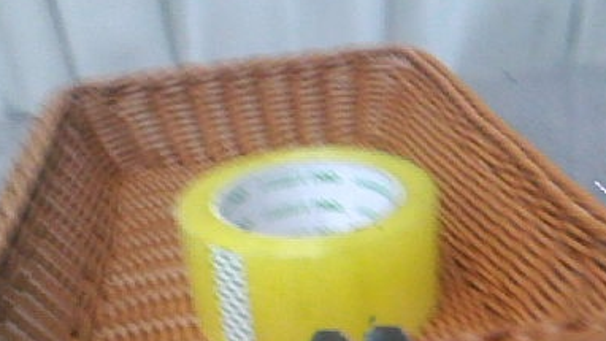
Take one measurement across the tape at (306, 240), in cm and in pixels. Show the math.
Actual span ≈ 10.3 cm
Edges: (188, 272), (437, 228)
Span in the image = √((437 − 188)² + (272 − 228)²) = 253 px
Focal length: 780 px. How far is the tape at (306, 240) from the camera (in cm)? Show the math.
Distance = focal length × actual span / span in the image = 780 × 10.3 / 253 = 31.8 cm
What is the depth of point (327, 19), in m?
0.659
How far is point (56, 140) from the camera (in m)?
0.428
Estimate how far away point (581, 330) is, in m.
0.236
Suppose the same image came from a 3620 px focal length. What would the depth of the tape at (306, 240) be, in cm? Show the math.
Distance = focal length × actual span / span in the image = 3620 × 10.3 / 253 = 147.4 cm
